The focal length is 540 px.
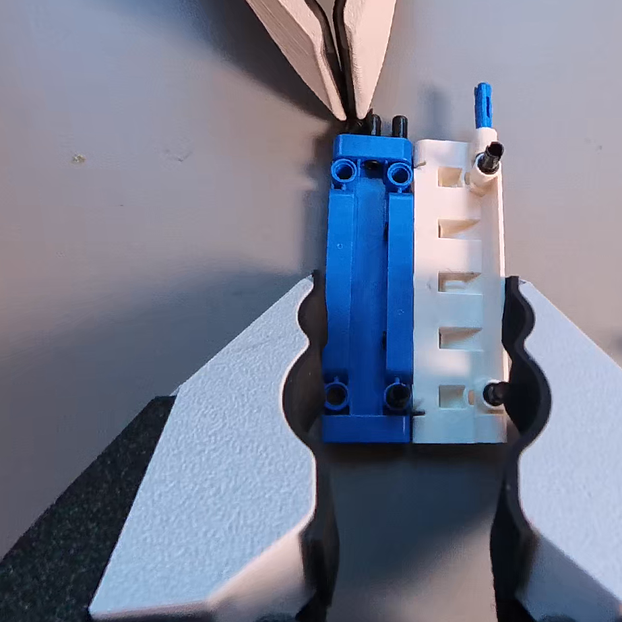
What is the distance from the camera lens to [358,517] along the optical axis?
0.461ft

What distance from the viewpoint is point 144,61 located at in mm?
183

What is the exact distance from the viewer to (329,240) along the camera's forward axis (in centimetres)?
15.4

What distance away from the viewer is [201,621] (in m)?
0.06

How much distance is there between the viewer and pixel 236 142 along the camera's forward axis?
17.3 cm

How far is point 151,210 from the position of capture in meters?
0.17

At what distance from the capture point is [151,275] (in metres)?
0.16

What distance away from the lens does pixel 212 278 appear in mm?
162

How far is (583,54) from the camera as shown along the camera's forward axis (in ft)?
0.56
